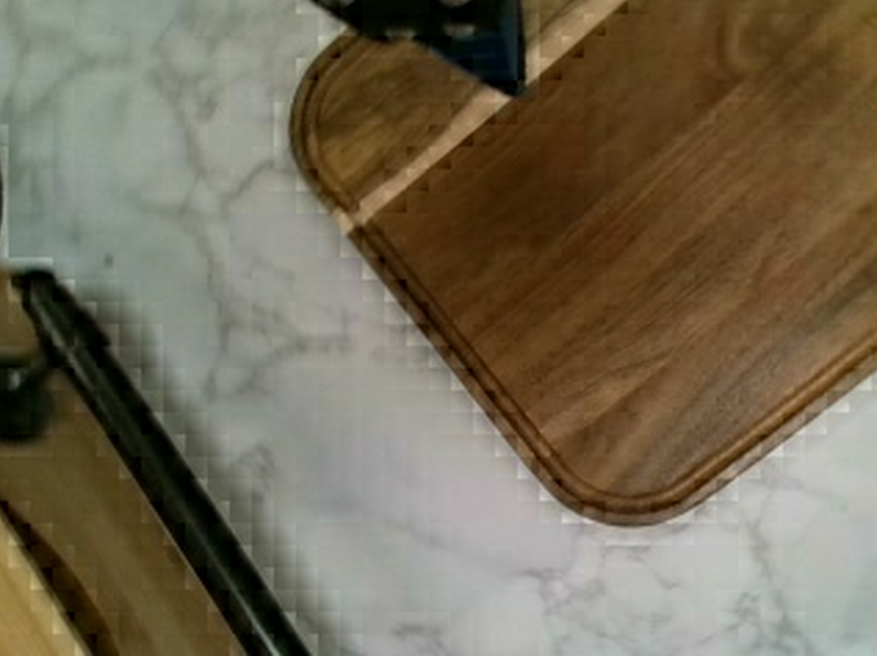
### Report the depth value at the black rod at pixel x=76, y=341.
15.2 in

